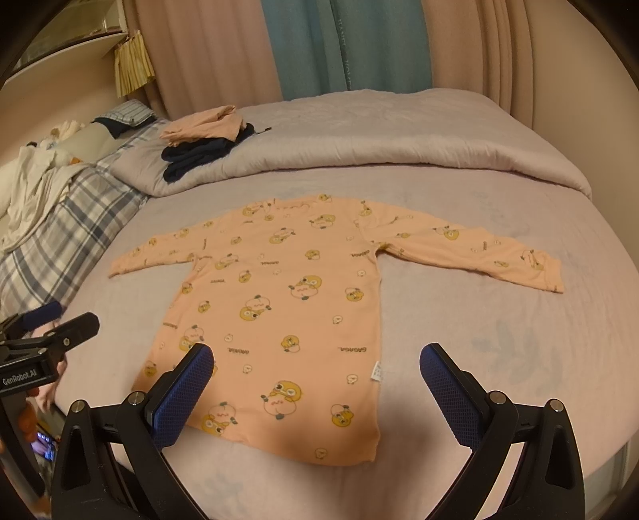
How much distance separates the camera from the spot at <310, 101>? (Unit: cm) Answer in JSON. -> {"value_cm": 81.0}
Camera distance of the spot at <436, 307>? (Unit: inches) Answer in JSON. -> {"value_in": 10.6}
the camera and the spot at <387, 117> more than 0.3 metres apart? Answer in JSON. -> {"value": true}
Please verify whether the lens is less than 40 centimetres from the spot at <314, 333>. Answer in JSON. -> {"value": true}
